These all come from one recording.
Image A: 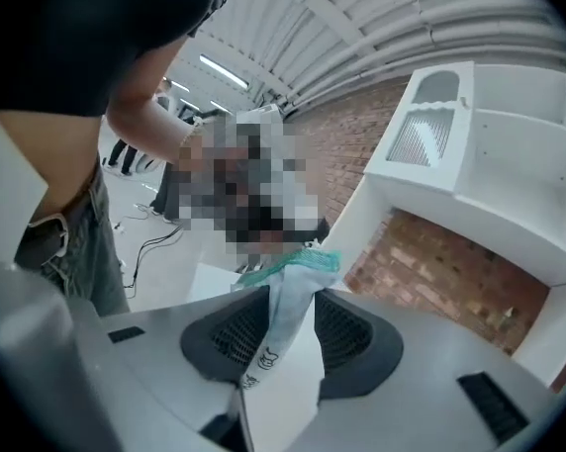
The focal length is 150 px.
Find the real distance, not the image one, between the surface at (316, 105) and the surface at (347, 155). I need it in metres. Approx. 1.74m.
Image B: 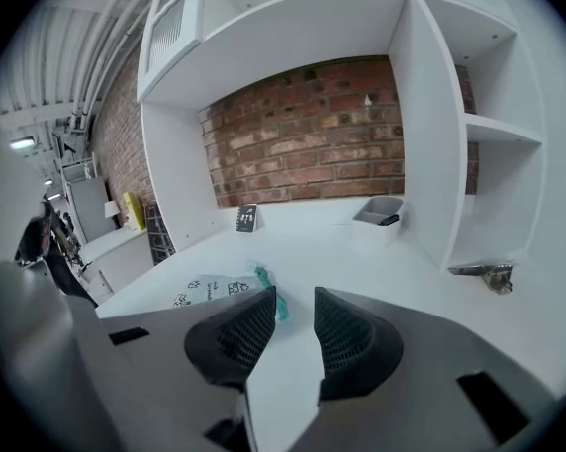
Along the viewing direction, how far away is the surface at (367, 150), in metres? Approx. 0.40m.
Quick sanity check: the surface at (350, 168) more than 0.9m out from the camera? No.
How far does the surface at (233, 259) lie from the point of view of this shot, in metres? Approx. 0.37m.
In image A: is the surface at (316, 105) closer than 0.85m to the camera No.
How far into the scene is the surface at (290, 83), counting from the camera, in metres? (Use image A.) Approx. 2.00m.
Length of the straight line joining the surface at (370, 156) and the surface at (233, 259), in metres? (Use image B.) Approx. 0.52m.
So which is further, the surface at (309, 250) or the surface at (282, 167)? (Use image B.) The surface at (282, 167).
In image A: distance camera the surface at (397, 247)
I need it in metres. Approx. 0.55m.
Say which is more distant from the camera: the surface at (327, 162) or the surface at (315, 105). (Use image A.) The surface at (315, 105).
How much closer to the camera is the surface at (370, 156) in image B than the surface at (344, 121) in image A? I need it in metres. 0.78m.
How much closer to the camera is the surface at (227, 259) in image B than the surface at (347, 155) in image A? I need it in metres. 0.65m.
